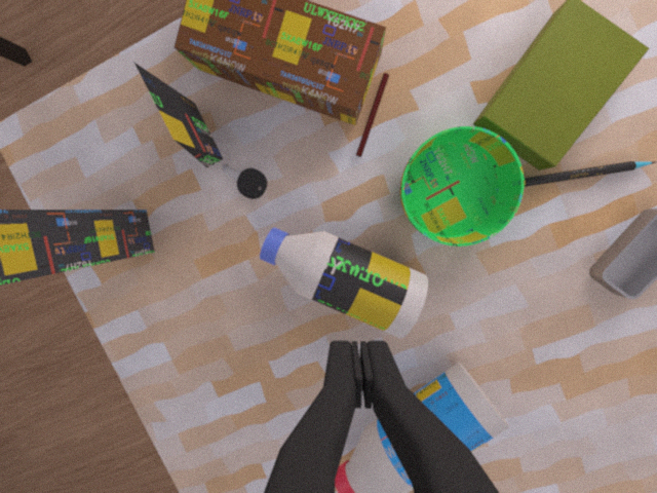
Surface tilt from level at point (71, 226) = 90 deg
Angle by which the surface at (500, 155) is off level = 81 deg
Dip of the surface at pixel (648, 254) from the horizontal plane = 0 deg
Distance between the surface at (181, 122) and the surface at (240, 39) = 3.1 inches
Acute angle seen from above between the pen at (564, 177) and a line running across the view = 9 deg
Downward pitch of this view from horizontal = 82 deg
